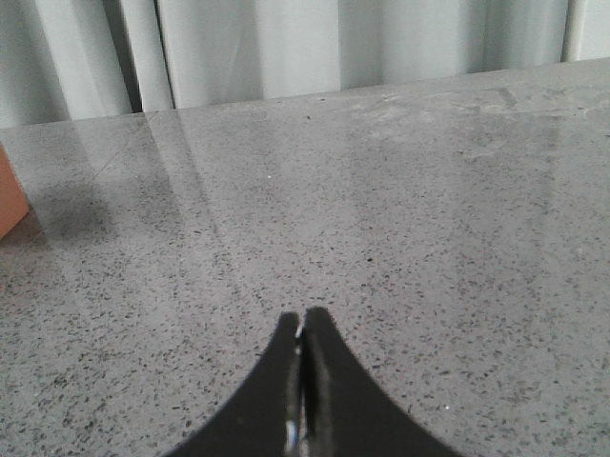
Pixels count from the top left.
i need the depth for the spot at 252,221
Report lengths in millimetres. Estimated at 334 millimetres.
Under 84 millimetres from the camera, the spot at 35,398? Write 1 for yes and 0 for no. 0
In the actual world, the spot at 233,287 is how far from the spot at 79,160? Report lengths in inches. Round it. About 13 inches apart.
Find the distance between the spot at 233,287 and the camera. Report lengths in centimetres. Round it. The camera is 27 centimetres from the spot at 233,287.
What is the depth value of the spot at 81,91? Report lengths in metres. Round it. Its depth is about 0.64 metres.
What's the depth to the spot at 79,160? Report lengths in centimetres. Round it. It's 50 centimetres away.
